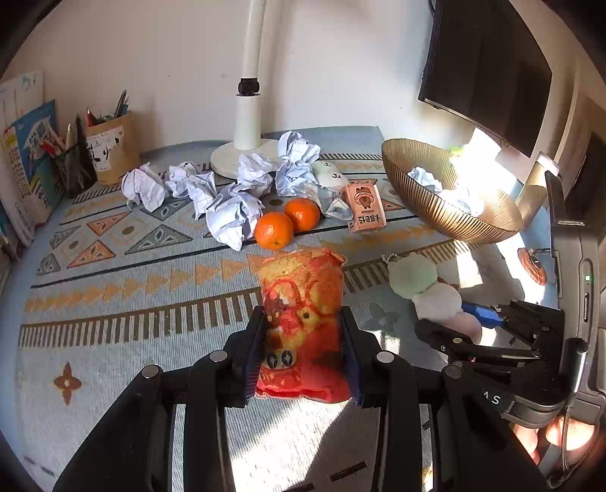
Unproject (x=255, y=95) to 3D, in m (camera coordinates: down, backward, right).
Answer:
(-0.262, -0.318, -0.074)

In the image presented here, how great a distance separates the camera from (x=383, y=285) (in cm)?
22.2

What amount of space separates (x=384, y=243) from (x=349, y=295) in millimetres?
95

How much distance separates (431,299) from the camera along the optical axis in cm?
17.2

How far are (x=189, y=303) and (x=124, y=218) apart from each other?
18.4cm

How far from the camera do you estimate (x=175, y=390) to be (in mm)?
62

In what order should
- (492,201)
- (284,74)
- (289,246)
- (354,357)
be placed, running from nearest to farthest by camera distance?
(354,357) → (289,246) → (492,201) → (284,74)

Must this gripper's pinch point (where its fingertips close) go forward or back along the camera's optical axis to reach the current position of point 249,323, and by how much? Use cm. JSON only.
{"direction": "back", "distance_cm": 2.9}

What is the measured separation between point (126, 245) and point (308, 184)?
9.40 inches

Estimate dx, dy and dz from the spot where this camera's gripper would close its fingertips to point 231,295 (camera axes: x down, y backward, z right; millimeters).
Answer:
(2, -66, -60)

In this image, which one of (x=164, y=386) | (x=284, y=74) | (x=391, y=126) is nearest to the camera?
(x=164, y=386)

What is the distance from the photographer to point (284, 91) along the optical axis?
385mm

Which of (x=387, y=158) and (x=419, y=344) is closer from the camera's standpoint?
(x=419, y=344)

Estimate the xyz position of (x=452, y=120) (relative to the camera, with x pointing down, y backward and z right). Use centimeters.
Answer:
(-42.6, -53.6, 48.8)

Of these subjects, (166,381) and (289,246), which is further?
(289,246)

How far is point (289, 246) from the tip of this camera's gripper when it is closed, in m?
0.12

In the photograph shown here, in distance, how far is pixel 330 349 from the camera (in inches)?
3.82

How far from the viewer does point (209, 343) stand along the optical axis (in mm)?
162

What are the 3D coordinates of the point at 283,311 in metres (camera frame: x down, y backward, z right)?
(0.027, -0.105, -0.008)

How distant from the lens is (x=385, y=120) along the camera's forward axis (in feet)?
1.63

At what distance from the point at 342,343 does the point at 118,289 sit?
0.707 ft

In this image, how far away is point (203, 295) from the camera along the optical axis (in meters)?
0.19

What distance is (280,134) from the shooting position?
446mm

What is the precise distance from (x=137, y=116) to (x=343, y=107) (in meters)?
0.44

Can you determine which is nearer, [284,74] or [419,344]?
[419,344]

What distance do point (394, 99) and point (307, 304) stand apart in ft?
1.92

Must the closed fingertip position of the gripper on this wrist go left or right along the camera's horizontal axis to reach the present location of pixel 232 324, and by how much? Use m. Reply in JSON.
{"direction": "left", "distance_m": 0.055}
